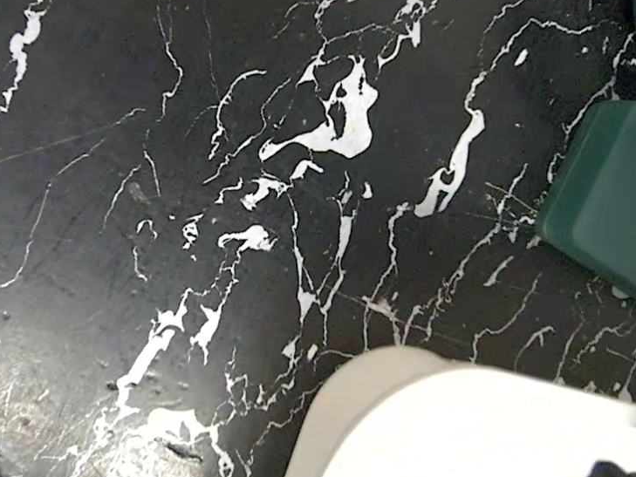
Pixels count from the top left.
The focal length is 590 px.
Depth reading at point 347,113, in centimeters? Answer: 24.4 centimetres
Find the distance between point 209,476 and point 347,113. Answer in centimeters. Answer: 15.2 centimetres
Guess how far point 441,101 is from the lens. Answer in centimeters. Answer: 25.4 centimetres
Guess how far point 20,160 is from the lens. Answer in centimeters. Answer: 21.4 centimetres
